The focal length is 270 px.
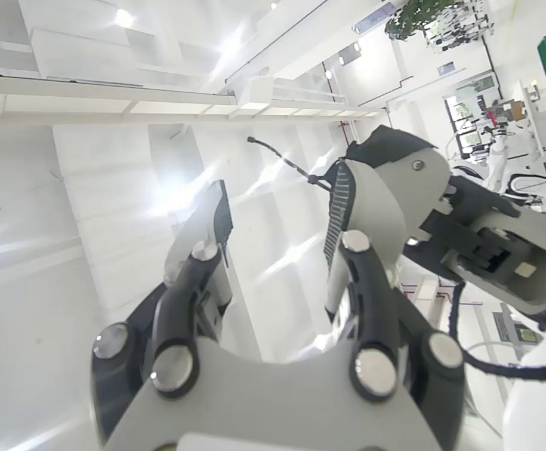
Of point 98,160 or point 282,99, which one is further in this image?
point 282,99

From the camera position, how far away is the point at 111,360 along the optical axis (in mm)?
80

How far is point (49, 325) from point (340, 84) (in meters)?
7.309

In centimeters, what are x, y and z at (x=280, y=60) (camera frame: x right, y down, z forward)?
(10.7, -243.5, 355.6)

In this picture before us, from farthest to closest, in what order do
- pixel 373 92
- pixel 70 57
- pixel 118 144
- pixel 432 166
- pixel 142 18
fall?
pixel 373 92
pixel 142 18
pixel 118 144
pixel 70 57
pixel 432 166

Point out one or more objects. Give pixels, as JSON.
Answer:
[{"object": "zip tie", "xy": [284, 160]}]

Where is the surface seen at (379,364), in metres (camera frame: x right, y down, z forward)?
(0.025, 0.031, 0.068)

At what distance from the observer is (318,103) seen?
5.529 metres

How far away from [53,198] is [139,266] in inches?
42.26

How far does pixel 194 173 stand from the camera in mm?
3856

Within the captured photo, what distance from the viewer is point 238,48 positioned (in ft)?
12.793

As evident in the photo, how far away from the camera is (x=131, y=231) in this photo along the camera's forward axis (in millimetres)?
2815

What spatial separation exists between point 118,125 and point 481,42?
6814 mm

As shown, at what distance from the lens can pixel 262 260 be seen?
4.576m

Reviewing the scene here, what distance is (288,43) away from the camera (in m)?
3.474

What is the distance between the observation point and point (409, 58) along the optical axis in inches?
229.05

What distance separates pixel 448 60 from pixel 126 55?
6.529 metres

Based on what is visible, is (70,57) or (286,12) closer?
(70,57)
